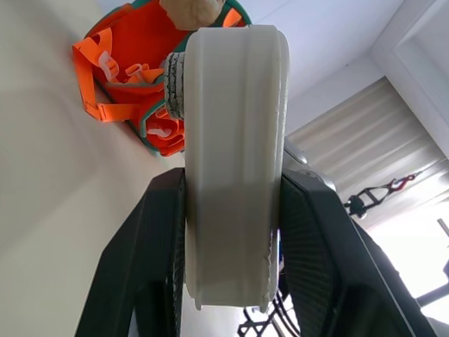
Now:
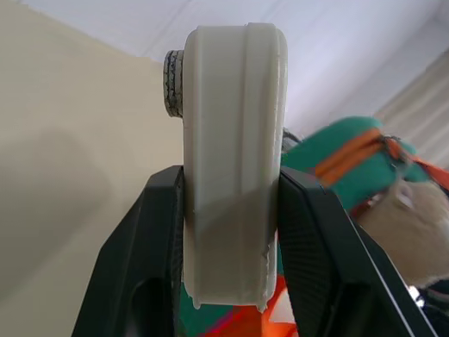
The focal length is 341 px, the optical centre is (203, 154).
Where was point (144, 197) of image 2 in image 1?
on the gripper
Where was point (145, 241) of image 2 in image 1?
on the gripper
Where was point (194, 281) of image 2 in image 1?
on the gripper
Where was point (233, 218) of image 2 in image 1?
moved
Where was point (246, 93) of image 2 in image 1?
moved
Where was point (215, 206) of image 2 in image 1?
moved
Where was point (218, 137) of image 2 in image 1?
moved
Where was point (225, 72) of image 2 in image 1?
moved
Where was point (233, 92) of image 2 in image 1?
moved
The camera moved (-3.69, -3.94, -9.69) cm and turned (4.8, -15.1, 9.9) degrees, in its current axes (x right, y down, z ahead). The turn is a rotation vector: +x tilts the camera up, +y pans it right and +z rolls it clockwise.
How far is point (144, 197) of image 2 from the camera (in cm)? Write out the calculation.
Same point in image 1: it moves with the camera, so can't triangulate
Depth by eye ≈ 7.4 cm
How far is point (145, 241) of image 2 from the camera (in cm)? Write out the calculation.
Same point in image 1: it moves with the camera, so can't triangulate
Depth by eye ≈ 6.5 cm
